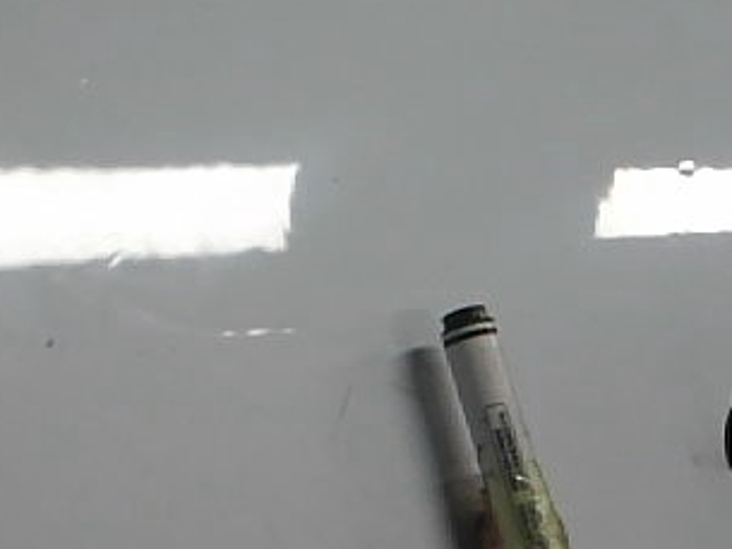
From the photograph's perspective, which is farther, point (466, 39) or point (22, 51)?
point (466, 39)

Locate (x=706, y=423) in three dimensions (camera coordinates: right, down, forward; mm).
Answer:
(109, 48, 384)

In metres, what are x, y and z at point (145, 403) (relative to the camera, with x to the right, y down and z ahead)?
(-0.051, 0.030, 0.272)

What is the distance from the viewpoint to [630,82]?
415mm

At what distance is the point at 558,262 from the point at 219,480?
140 millimetres

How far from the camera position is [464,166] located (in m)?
0.357

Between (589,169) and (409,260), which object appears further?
(589,169)

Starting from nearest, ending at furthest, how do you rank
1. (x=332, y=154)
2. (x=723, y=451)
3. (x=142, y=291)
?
(x=142, y=291)
(x=332, y=154)
(x=723, y=451)

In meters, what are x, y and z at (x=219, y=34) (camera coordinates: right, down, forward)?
(-0.039, -0.064, 0.319)

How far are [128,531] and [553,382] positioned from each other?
0.143 meters

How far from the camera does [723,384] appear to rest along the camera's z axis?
1.293 feet

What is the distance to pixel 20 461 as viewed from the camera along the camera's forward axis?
251mm

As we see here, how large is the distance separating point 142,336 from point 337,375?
0.180 feet

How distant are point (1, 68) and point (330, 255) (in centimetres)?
9.6

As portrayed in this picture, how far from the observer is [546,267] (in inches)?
14.30

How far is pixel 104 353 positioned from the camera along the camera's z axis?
270mm

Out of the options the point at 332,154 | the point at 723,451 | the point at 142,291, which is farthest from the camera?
the point at 723,451

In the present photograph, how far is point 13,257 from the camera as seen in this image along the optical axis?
26.5cm

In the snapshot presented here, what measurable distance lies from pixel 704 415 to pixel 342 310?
0.457 ft

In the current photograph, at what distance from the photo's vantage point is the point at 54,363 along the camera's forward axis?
26.2 cm

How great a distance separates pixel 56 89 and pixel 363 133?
9.1 cm

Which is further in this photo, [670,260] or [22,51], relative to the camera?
[670,260]

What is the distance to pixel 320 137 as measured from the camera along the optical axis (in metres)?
0.328
